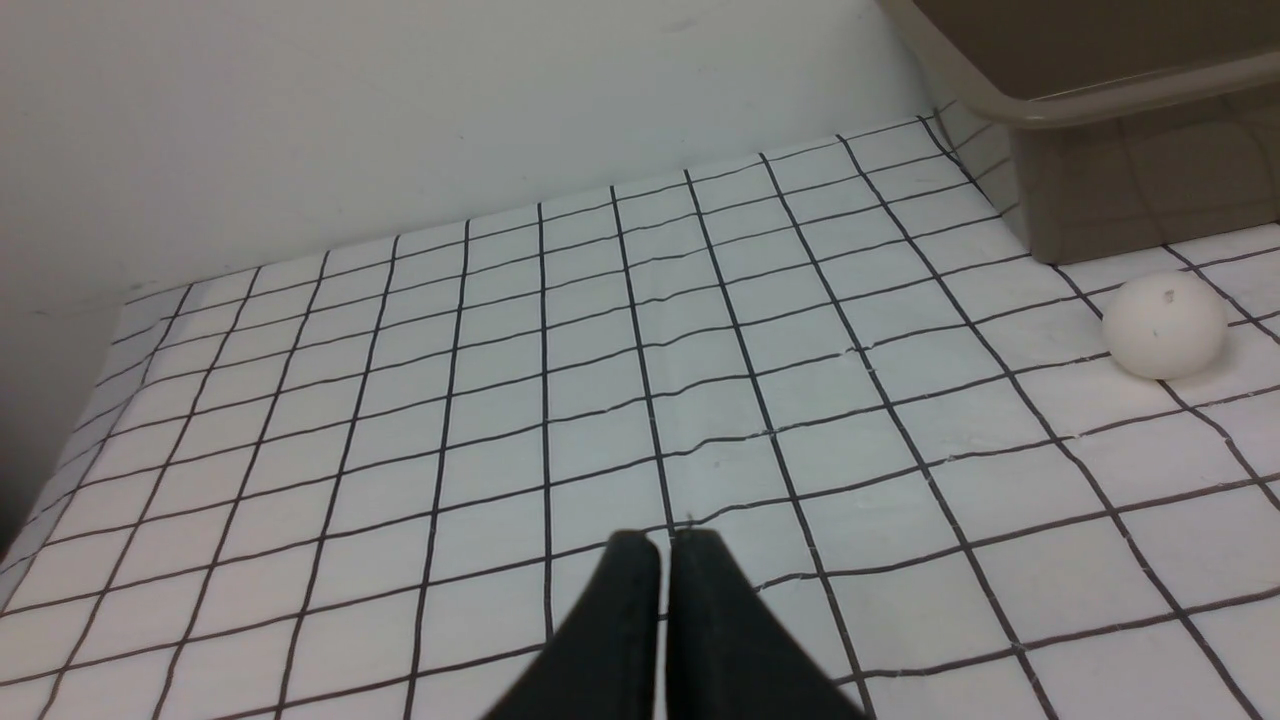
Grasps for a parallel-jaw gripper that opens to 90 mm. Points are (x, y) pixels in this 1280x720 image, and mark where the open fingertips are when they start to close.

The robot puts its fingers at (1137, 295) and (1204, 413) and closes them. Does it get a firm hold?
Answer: Yes

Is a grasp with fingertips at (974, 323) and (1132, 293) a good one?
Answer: No

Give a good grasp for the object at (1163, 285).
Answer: [[1070, 338], [1255, 358]]

